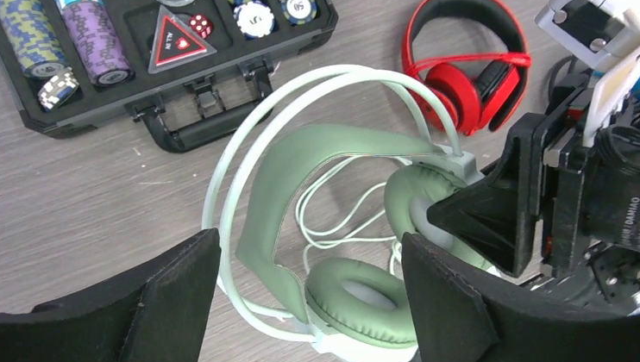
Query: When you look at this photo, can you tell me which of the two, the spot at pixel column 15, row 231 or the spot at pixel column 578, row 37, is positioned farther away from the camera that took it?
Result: the spot at pixel column 15, row 231
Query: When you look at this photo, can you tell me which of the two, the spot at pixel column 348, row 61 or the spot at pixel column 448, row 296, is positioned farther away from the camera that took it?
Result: the spot at pixel column 348, row 61
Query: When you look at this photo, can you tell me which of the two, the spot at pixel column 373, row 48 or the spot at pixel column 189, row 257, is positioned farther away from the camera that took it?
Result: the spot at pixel column 373, row 48
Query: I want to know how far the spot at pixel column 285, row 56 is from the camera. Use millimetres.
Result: ~437 mm
